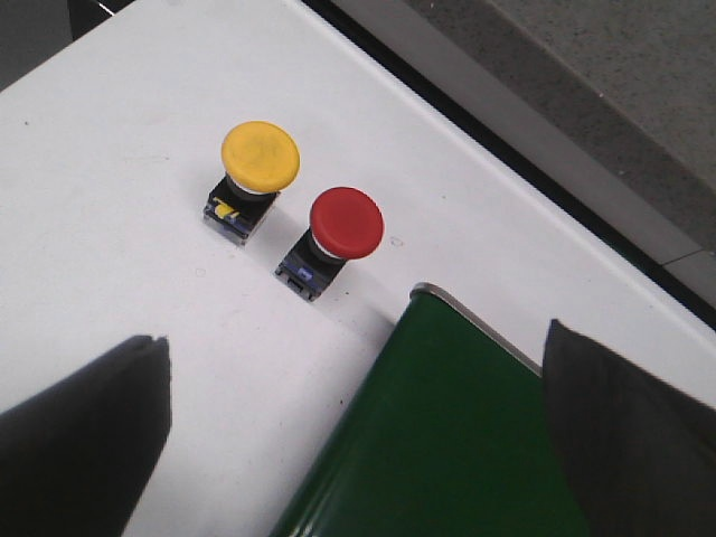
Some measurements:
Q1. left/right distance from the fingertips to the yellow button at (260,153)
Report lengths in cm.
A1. left by 4.5 centimetres

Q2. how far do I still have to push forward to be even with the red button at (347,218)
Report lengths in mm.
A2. roughly 161 millimetres

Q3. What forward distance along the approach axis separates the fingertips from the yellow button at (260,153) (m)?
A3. roughly 0.169 metres

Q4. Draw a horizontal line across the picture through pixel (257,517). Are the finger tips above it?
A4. yes

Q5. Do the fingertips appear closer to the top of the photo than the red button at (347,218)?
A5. no

